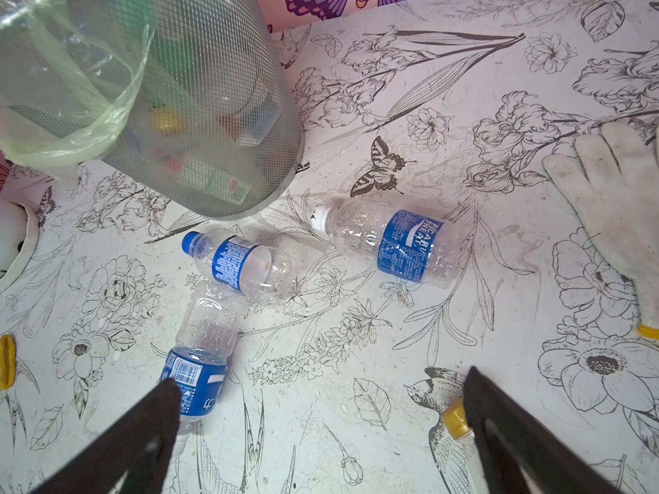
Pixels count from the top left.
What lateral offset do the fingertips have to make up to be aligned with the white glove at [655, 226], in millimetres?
right: 319 millimetres
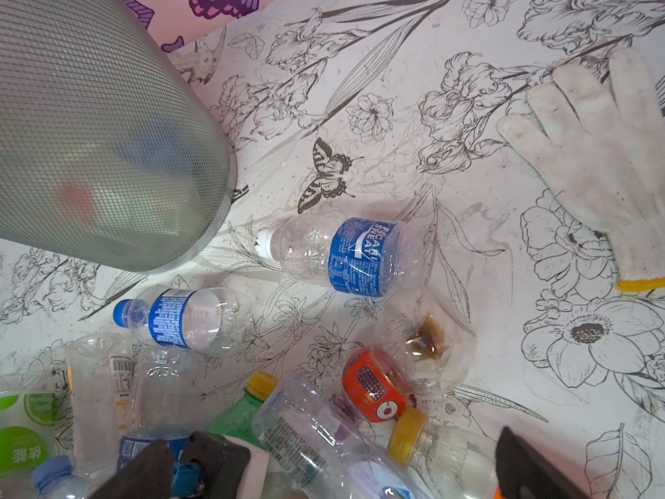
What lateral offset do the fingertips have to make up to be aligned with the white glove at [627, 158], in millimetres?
right: 254 millimetres
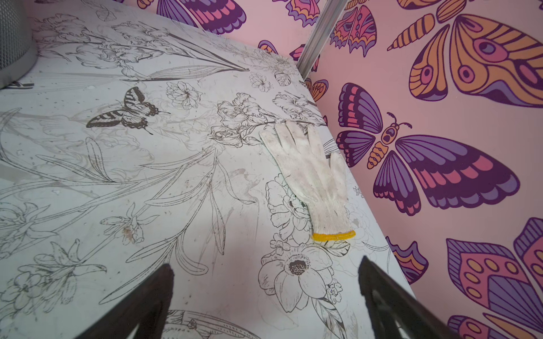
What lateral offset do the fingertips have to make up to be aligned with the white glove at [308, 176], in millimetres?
right: 65 millimetres
